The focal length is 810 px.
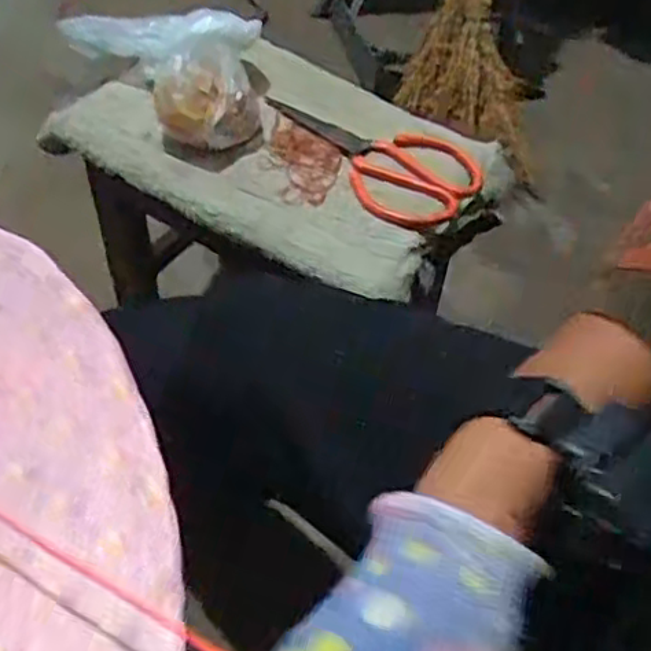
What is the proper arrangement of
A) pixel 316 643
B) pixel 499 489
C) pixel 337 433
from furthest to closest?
pixel 337 433
pixel 499 489
pixel 316 643

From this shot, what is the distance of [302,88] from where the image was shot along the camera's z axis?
0.714 meters

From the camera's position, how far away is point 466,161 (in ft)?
2.166

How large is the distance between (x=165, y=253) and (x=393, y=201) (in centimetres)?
24.0

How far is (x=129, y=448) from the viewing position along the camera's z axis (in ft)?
1.467

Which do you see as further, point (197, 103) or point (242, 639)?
point (242, 639)

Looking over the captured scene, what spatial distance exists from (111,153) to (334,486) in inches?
13.01

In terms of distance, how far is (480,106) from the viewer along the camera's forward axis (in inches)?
42.31

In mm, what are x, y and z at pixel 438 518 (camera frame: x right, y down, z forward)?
(38, 65, 269)

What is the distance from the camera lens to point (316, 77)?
73.2 cm

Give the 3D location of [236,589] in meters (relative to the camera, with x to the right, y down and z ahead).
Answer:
(-0.077, 0.232, 0.710)

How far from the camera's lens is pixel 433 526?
268 mm

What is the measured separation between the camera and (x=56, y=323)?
20.20 inches

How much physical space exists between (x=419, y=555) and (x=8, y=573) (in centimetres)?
23.5

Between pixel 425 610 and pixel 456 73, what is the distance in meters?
0.906

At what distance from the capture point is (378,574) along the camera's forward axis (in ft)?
0.864

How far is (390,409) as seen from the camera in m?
0.654

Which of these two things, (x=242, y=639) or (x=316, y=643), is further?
(x=242, y=639)

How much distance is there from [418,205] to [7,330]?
12.24 inches

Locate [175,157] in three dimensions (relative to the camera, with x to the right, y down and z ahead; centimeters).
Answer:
(-11.9, -13.4, 65.1)

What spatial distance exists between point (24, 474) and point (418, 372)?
30.5 centimetres

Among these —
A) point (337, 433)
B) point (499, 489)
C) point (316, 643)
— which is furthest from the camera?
point (337, 433)

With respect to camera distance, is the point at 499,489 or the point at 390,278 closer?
the point at 499,489
